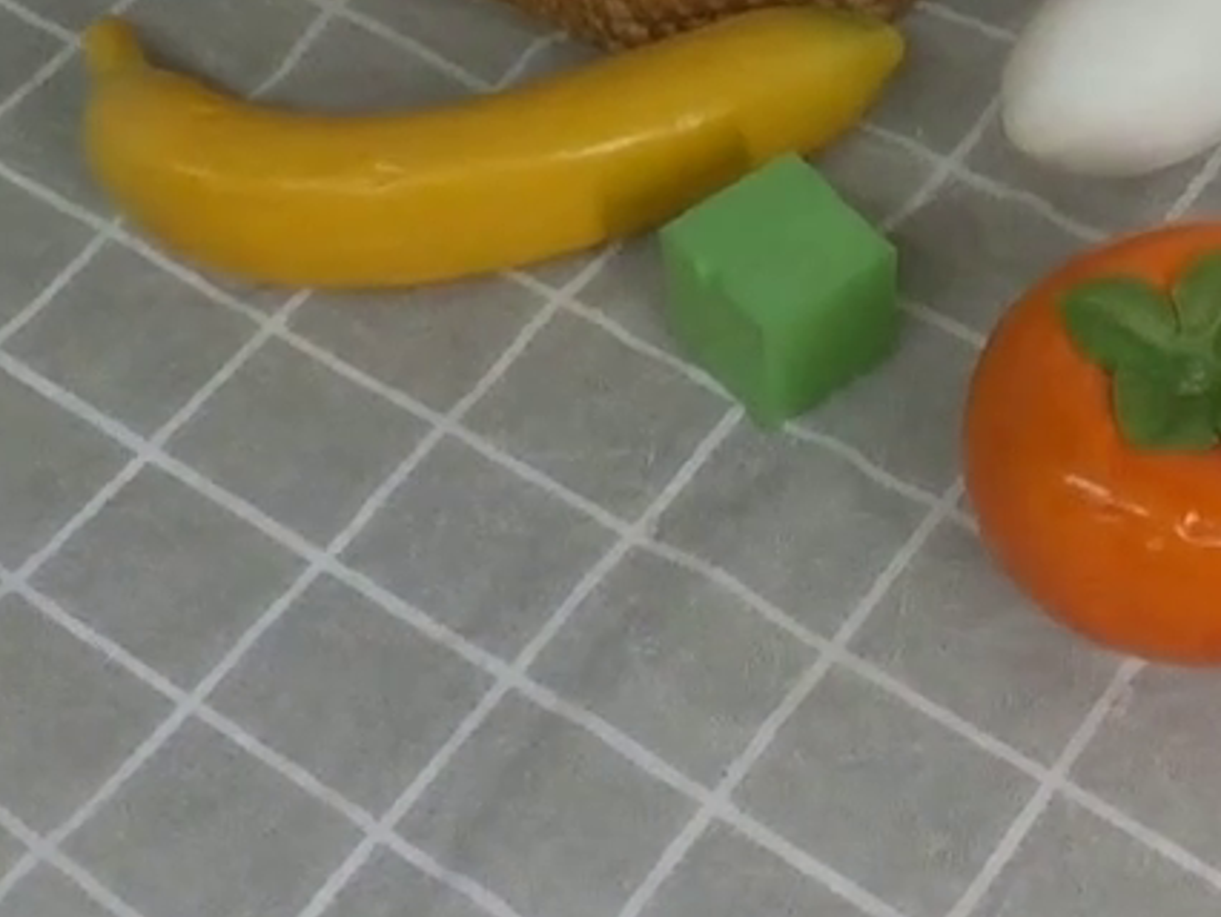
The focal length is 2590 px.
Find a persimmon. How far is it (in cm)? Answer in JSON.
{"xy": [1199, 399], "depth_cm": 46.9}
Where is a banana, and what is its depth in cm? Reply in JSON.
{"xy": [548, 170], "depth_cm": 54.8}
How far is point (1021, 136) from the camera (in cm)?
54.8
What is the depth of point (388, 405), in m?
0.55
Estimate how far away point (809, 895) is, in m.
0.47
